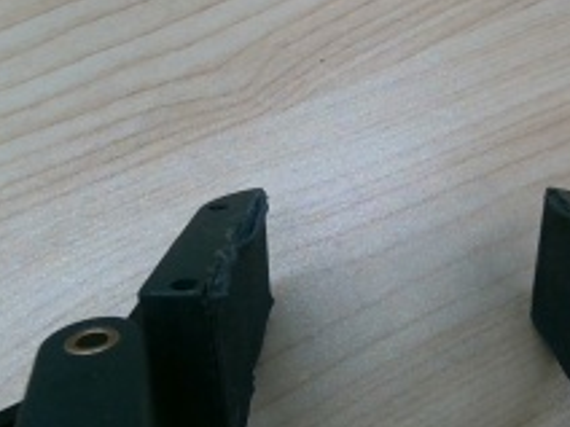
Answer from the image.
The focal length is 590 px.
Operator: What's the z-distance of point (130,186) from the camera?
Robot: ~12.7 centimeters.
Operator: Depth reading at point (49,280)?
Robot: ~11.7 centimeters.
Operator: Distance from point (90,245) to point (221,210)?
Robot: ~3.9 centimeters.
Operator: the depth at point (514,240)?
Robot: ~11.0 centimeters.
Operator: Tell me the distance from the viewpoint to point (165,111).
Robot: ~13.6 centimeters.
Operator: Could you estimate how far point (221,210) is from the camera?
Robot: ~9.5 centimeters.
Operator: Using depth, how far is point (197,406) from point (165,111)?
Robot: ~7.9 centimeters.
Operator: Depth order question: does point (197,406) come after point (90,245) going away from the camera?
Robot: No.
